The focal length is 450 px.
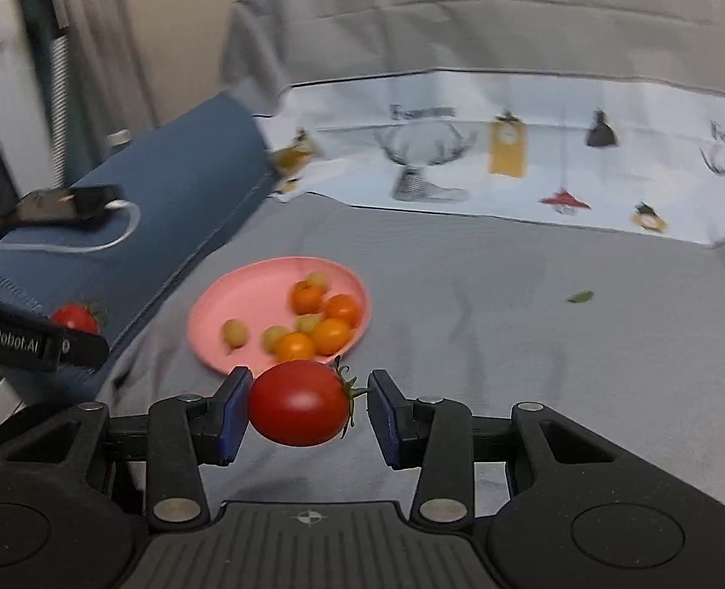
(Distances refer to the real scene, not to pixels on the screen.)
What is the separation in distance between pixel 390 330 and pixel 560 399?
0.627ft

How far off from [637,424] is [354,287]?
1.083ft

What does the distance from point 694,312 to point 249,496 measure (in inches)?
19.88

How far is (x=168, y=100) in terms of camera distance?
1088mm

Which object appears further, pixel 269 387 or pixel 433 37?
pixel 433 37

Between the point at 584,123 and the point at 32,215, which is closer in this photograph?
the point at 32,215

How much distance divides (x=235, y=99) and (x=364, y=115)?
0.794ft

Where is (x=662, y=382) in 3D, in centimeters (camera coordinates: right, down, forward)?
(29.3, 8.7, 36.3)

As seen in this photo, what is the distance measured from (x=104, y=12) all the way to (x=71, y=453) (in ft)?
3.883

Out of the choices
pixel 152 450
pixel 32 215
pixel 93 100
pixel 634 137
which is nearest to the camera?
pixel 152 450

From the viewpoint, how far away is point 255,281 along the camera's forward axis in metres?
0.543

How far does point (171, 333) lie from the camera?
47.0 centimetres

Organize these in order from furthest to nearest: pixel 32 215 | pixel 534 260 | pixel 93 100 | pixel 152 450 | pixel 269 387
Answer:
pixel 93 100 > pixel 534 260 > pixel 32 215 > pixel 269 387 > pixel 152 450

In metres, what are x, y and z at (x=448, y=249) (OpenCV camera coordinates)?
(0.112, -0.057, 0.579)

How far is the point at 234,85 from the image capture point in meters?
0.792

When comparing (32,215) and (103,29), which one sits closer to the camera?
(32,215)

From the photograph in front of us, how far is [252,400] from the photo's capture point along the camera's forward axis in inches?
5.07

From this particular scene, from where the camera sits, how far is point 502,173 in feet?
2.314

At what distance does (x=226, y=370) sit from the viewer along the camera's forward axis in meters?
0.423

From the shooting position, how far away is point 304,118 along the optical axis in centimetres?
77.8

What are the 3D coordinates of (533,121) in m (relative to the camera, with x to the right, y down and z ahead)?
(0.294, -0.286, 0.687)

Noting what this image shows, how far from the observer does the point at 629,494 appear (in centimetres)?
5.8

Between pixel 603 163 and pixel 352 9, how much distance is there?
501mm
